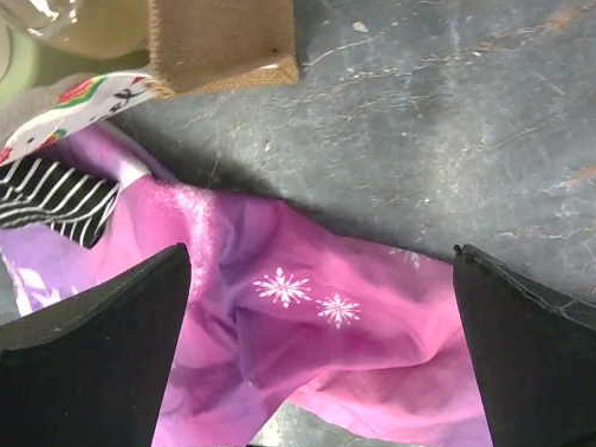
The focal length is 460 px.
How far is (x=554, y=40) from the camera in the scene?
0.267 m

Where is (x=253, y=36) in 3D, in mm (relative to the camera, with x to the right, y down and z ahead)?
(-23, -96, 235)

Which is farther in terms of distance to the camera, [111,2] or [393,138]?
[393,138]

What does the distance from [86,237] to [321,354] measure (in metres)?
0.197

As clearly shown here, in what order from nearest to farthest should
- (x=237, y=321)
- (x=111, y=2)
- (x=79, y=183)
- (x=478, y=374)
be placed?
1. (x=478, y=374)
2. (x=111, y=2)
3. (x=79, y=183)
4. (x=237, y=321)

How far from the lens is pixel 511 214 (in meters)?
0.311

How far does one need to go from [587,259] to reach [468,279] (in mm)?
235

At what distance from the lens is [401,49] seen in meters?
0.286

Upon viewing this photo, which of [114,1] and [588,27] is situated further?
[588,27]

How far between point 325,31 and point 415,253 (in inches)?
6.51

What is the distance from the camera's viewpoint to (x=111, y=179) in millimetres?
331

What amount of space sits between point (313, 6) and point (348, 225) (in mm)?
150

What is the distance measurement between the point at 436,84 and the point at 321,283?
5.98 inches

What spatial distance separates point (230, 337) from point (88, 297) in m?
0.268

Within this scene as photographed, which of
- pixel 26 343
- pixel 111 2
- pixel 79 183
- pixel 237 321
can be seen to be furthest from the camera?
pixel 237 321

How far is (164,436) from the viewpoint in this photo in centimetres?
39.2

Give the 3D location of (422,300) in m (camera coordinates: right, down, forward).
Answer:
(0.085, 0.053, 0.312)

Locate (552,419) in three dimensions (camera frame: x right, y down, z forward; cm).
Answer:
(4.8, 3.7, 8.5)

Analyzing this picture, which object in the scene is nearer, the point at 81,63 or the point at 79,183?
the point at 81,63

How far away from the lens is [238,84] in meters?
0.310

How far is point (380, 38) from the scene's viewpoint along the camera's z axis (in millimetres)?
287

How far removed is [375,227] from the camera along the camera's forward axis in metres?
0.335

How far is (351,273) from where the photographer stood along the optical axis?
12.08 inches
